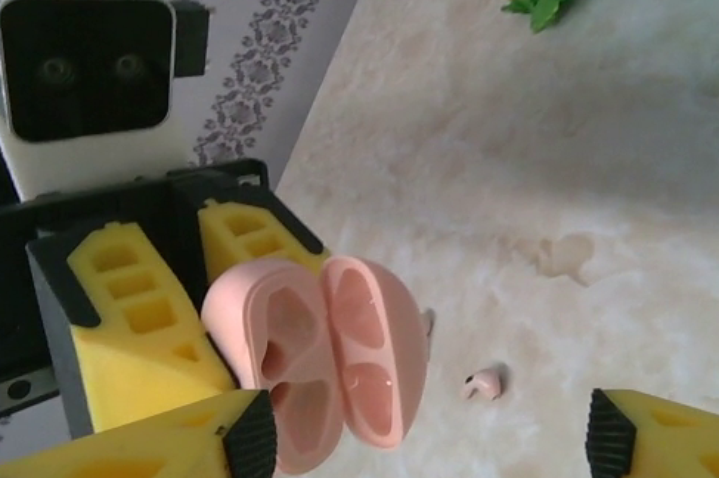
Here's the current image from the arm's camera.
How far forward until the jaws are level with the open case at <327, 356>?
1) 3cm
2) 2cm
1)
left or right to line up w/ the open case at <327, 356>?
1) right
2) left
2)
